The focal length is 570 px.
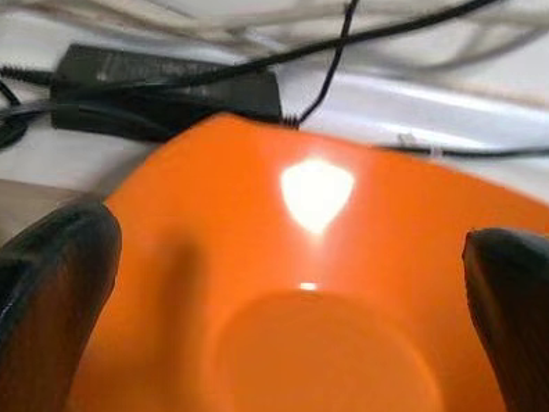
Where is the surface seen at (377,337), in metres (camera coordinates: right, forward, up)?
(0.046, 0.257, -0.060)

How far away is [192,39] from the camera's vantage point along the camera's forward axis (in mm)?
352

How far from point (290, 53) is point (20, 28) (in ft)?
0.60

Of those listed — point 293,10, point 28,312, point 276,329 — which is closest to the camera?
point 28,312

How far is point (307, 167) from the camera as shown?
267 millimetres

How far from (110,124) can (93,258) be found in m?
0.25

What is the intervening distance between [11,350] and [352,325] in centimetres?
21.1

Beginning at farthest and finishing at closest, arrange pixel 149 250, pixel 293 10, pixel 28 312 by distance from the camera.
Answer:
pixel 293 10
pixel 149 250
pixel 28 312

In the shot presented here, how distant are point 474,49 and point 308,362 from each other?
9.85 inches

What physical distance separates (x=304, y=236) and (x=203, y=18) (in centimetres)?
17.0

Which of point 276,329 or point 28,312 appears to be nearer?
point 28,312

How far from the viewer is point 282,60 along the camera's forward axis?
32.1 centimetres

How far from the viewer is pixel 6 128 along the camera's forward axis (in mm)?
298

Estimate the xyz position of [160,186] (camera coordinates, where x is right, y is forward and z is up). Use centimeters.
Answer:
(-4.8, 22.9, 0.8)

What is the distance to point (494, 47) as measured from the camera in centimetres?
37.6

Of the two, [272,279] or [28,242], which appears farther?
[272,279]

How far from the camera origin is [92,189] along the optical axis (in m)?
0.30

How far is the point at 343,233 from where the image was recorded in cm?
27.1

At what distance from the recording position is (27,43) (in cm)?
35.2

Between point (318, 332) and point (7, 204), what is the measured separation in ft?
0.55

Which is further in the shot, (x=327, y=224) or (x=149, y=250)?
(x=327, y=224)

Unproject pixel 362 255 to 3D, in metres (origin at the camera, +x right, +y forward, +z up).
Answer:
(0.042, 0.271, -0.024)

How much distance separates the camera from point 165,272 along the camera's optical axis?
0.717ft
